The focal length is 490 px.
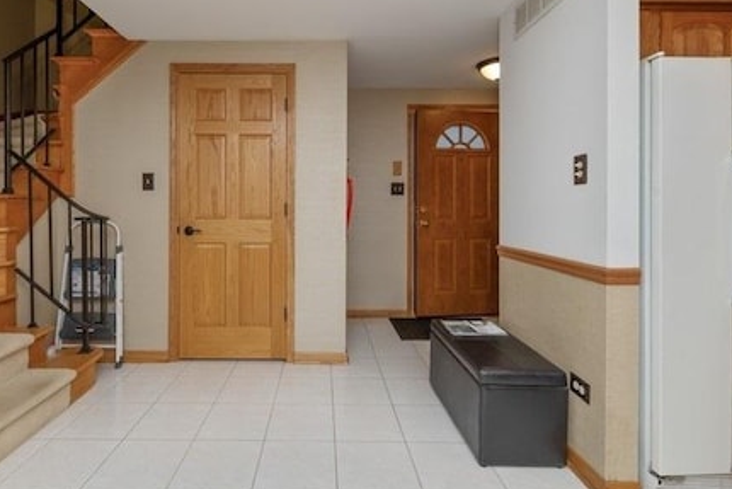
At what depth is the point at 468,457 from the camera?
2464 millimetres

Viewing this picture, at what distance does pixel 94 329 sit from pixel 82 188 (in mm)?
1045

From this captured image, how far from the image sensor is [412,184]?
5.20m

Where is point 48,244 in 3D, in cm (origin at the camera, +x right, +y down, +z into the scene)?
(-226, 0, 331)

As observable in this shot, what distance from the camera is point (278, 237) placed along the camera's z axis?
3.67 meters

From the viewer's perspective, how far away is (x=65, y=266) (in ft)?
11.1

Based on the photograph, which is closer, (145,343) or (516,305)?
(516,305)

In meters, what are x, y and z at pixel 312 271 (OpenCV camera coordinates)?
(-0.42, 0.20, 3.71)

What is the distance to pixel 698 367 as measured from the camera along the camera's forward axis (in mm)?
2130

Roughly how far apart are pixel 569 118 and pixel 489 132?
2957mm

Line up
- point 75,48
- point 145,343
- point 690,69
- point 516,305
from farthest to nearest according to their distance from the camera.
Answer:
1. point 75,48
2. point 145,343
3. point 516,305
4. point 690,69

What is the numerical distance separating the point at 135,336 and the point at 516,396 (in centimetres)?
269

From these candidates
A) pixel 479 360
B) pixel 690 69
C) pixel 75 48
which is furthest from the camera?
pixel 75 48

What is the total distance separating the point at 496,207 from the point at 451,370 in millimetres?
2827

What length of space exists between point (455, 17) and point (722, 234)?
1979 mm

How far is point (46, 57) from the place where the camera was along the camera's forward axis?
13.0ft

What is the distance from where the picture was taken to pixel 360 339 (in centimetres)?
445

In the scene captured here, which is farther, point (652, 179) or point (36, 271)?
point (36, 271)

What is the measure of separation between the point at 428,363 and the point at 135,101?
295cm

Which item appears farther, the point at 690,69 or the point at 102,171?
the point at 102,171

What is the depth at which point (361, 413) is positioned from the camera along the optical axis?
9.56ft

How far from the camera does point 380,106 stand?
513cm

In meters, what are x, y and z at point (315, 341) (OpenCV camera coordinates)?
(-0.39, 0.72, 3.74)
